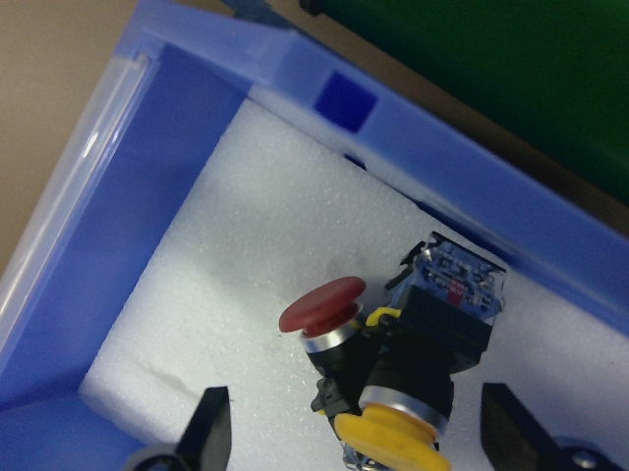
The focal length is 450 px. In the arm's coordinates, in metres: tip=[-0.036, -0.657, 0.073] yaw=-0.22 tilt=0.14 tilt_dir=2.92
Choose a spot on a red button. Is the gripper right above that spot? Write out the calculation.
Red button: at (326, 308)
Where the gripper would land: (352, 400)
Offset right in the image ≈ -0.009 m
Offset up in the image ≈ 0.029 m
Image right, in the arm's axes = (cos(yaw), sin(yaw)) = (cos(-0.22), sin(-0.22)) = (0.976, -0.218)
Image up, in the arm's axes = (-sin(yaw), cos(yaw)) = (0.218, 0.976)
Move = offset right × image right + offset up × image up = -0.009 × (0.976, -0.218) + 0.029 × (0.218, 0.976) = (-0.002, 0.030) m
Target = tip + move = (-0.036, -0.657) + (-0.002, 0.030) = (-0.038, -0.627) m
Distance to move = √((-0.002)² + 0.030²) = 0.030 m
Lined up (within 0.02 m)? 0.030 ≥ 0.02, so no
